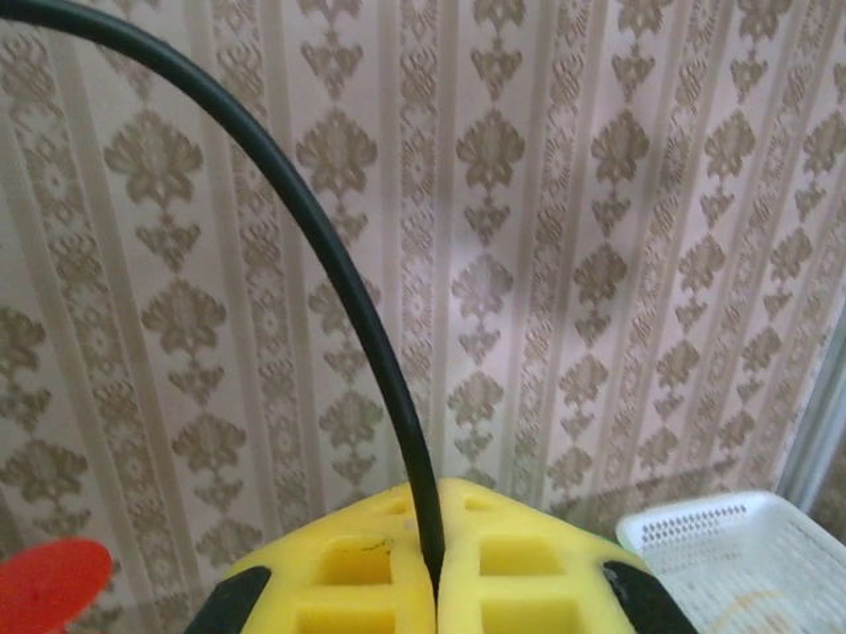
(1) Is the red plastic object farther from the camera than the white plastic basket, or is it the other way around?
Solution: The white plastic basket.
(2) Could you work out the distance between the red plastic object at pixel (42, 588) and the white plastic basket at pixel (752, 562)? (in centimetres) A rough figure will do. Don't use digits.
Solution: Eighty-two centimetres.
